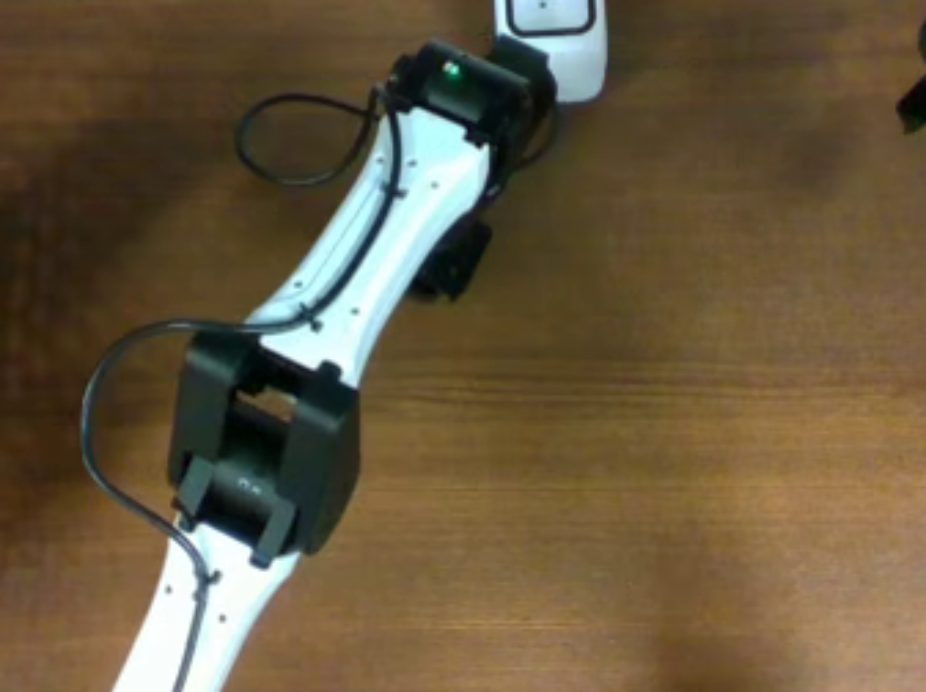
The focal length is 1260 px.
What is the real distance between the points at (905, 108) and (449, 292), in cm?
32.2
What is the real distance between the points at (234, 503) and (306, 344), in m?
0.103
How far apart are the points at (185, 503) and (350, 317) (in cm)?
13.7
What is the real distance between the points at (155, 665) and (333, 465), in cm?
15.5
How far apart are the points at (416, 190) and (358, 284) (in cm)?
6.8
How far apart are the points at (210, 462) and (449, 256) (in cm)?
28.7
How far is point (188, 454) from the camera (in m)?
0.673
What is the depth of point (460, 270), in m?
0.894
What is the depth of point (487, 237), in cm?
91.0
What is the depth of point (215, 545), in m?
0.673
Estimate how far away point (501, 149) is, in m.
0.747
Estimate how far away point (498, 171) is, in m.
0.767
